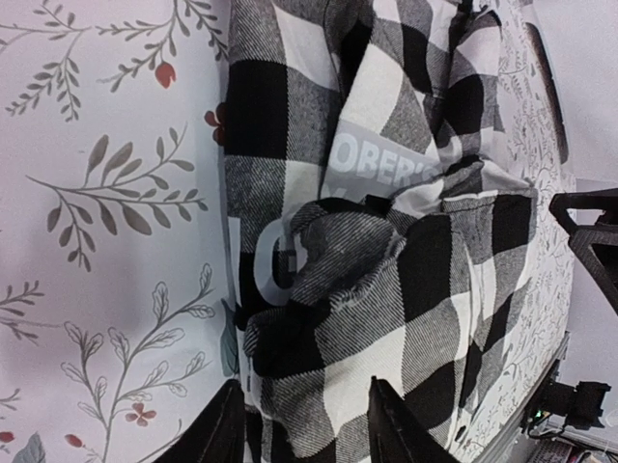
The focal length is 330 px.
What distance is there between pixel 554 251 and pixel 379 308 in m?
0.47

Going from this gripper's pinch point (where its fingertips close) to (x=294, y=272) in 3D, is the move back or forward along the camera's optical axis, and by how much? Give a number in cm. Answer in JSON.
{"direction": "forward", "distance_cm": 3.4}

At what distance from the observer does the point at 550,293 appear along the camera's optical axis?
0.42 m

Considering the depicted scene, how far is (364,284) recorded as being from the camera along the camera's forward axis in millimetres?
103

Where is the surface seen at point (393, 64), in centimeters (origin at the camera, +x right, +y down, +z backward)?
(3.7, -6.9, -12.5)

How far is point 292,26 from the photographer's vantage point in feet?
0.40

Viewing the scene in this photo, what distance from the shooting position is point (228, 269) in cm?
12.9

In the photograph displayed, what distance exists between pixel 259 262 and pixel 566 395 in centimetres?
66.0

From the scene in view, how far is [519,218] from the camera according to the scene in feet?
0.59

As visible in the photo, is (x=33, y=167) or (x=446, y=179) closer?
(x=33, y=167)

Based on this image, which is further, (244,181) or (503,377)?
(503,377)

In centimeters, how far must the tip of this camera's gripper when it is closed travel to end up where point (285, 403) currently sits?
0.8

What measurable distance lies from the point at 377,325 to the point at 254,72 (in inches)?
3.85

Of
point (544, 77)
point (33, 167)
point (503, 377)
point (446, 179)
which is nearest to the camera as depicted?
point (33, 167)

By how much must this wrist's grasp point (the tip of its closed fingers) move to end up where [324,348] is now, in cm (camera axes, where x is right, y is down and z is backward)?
(0.6, -1.4, -0.4)

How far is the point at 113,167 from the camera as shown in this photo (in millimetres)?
101

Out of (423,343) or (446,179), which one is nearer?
(423,343)

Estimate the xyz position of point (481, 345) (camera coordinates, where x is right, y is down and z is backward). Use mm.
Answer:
(110, 74, -177)

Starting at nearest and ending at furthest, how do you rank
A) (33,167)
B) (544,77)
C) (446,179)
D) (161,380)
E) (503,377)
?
1. (33,167)
2. (161,380)
3. (446,179)
4. (503,377)
5. (544,77)

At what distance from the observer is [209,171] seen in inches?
4.81

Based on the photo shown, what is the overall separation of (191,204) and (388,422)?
3.86 inches

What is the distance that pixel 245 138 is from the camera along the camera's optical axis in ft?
0.37

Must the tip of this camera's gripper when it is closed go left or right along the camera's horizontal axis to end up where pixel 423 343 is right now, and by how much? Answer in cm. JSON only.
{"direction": "right", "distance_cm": 4.9}

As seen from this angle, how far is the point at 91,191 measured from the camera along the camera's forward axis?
0.10 metres

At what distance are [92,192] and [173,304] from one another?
0.169 ft

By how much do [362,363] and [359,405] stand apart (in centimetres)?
1.9

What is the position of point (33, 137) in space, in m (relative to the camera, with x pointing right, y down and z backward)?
(-0.094, -0.031, -0.084)
